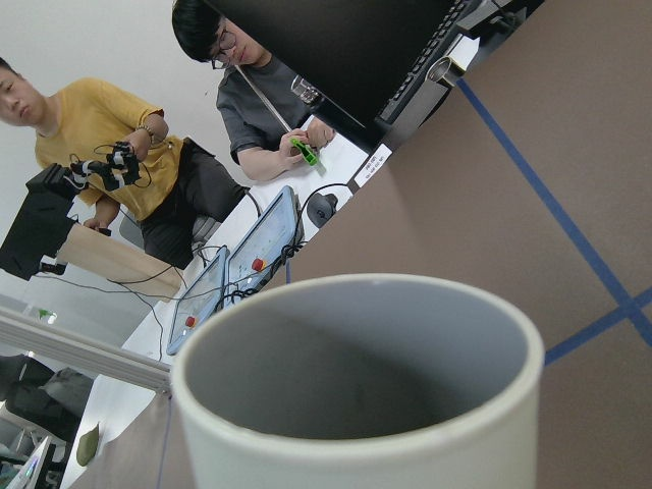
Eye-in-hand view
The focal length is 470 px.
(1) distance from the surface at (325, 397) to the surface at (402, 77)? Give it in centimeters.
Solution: Straight line: 64.7 cm.
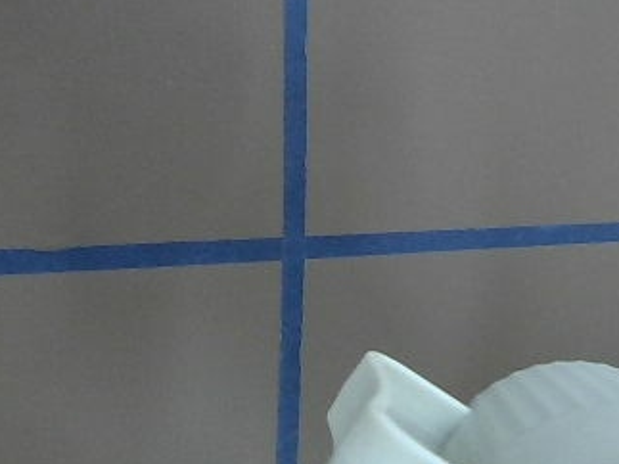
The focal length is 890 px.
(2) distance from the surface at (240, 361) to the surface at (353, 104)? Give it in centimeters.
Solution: Straight line: 11.6 cm.
